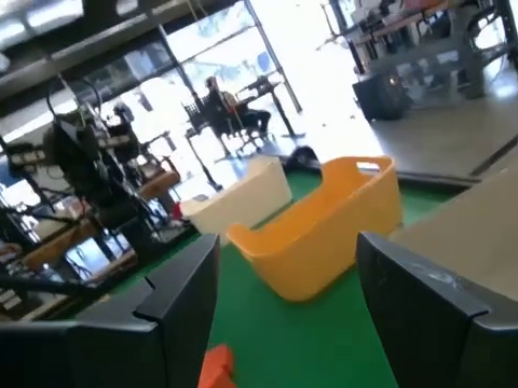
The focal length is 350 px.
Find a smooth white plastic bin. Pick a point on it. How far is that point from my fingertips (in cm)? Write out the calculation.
Where the fingertips would meet: pixel (297, 250), depth ~ 10.9 cm
Smooth white plastic bin: pixel (247, 203), depth ~ 60.5 cm
Ahead = object depth - fingertip depth = 60.5 - 10.9 = 49.6 cm
Right of the fingertips ~ -3.8 cm
Down from the fingertips ~ 0.3 cm
Total distance = sqrt(ahead**2 + right**2 + down**2) = sqrt(49.6**2 + (-3.8)**2 + 0.3**2) = 49.7 cm
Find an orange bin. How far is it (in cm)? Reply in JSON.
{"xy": [298, 251], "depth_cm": 34.4}
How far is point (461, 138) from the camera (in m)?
2.45
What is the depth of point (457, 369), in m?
0.06
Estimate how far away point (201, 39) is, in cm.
407.1
